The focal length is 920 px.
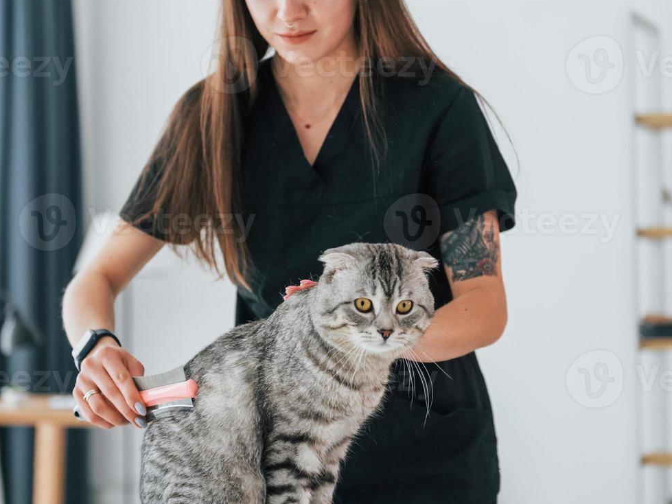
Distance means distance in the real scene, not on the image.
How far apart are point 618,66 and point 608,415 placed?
1.18 meters

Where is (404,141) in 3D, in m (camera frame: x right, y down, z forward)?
(0.10, -0.16, 1.33)

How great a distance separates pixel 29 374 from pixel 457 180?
267 cm

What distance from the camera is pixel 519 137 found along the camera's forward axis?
3.27m

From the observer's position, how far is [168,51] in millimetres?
3789

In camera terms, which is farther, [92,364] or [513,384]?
[513,384]

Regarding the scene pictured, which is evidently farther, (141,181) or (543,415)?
(543,415)

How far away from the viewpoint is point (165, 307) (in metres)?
3.78

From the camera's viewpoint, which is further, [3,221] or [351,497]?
[3,221]

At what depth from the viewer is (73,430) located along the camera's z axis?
12.1ft

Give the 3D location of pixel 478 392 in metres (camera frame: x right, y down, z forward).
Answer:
(0.21, 0.21, 1.39)

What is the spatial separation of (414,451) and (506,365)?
6.62ft

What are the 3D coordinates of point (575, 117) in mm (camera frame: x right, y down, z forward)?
(830, -467, 3238)

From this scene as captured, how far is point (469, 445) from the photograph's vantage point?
1352mm

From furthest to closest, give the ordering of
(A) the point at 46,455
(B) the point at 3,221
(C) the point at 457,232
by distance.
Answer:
(B) the point at 3,221
(A) the point at 46,455
(C) the point at 457,232

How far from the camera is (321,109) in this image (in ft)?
4.63

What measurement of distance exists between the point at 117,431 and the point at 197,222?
251cm

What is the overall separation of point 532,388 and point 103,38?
2.31 m

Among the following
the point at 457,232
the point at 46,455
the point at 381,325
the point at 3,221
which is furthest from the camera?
the point at 3,221

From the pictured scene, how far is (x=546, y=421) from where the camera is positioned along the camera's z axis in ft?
10.6

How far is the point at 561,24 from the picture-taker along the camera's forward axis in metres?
3.25

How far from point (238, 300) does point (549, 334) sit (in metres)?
2.00

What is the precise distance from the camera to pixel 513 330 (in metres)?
3.29
